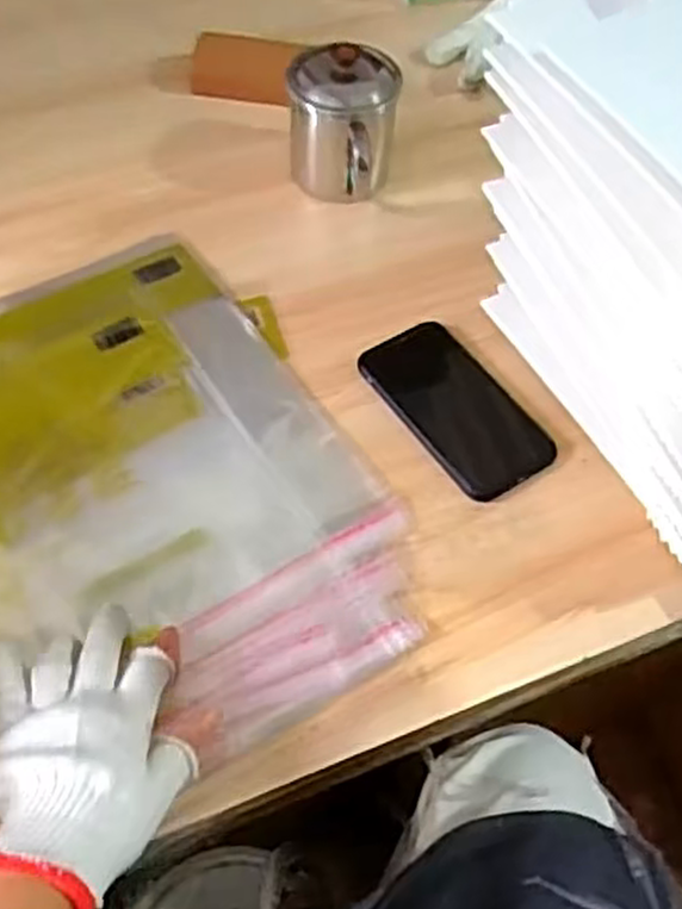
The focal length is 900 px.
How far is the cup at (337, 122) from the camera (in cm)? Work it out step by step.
Endpoints: (343, 41), (343, 202)
Actual size: about 13.1 cm
Size in the image = 202 - 41 = 161 px
Distance = focal length * actual size / size in the image = 900 * 13.1 / 161 = 73.2 cm
